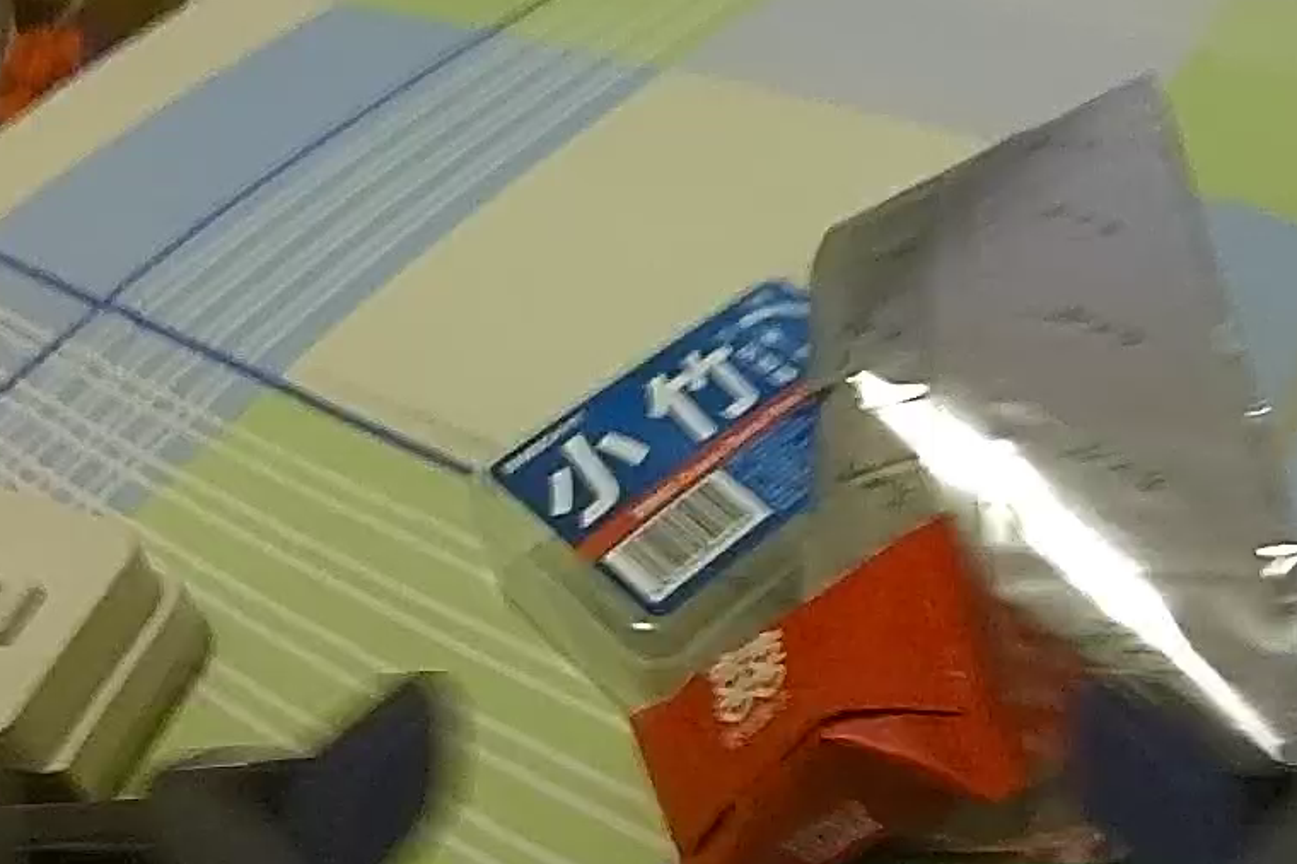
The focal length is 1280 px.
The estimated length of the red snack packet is 5.8 cm.
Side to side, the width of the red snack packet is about 3.6 cm.
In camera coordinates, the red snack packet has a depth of 17.3 cm.
